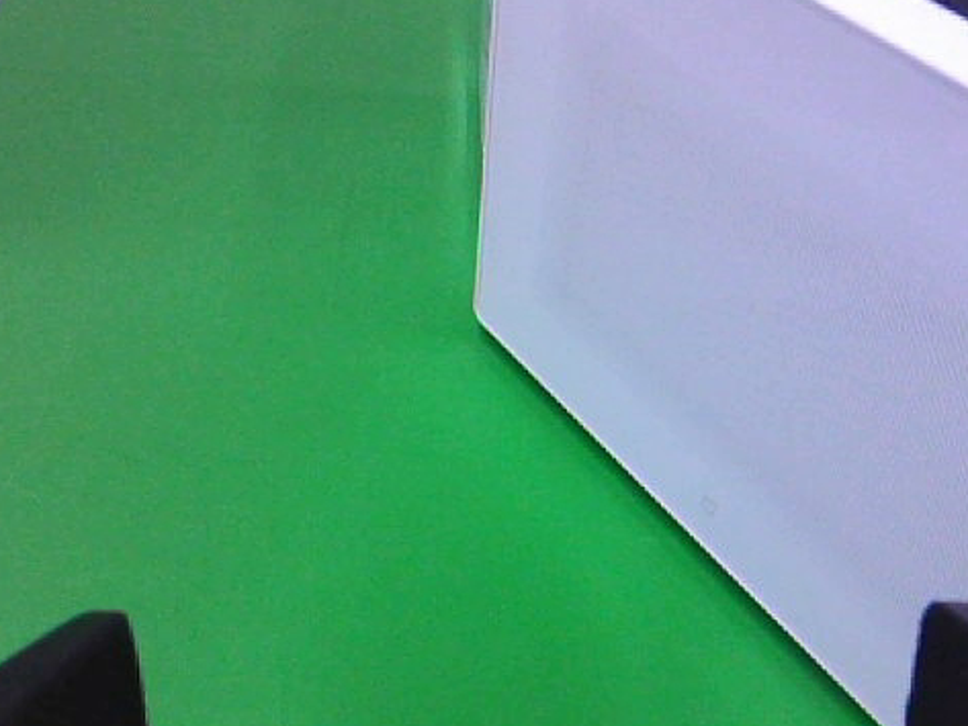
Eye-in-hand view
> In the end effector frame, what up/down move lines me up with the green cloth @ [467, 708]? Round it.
That's 0.19 m down, gripper frame.
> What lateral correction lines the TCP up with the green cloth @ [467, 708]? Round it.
Something like 0.02 m left.
